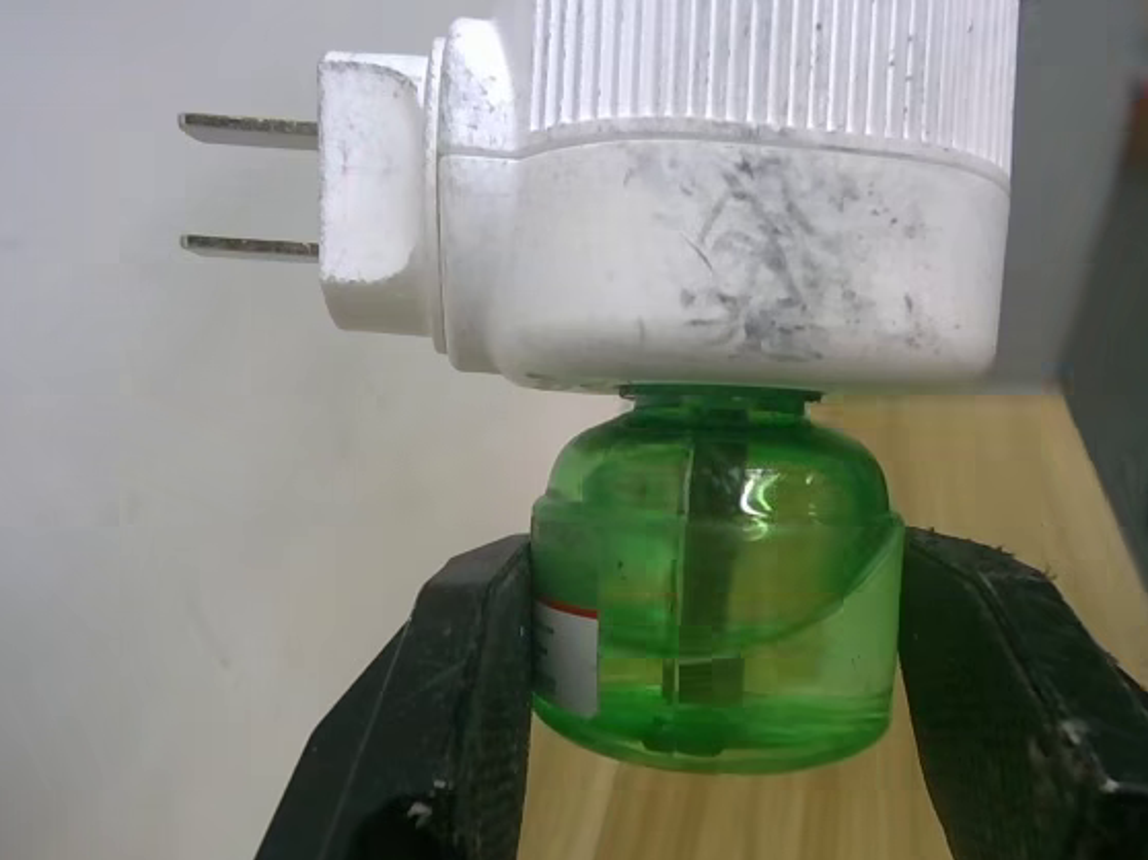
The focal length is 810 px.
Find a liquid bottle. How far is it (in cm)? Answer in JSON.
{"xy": [712, 587], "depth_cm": 7.9}
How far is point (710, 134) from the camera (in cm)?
6.3
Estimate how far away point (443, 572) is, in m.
0.087
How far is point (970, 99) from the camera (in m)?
0.069
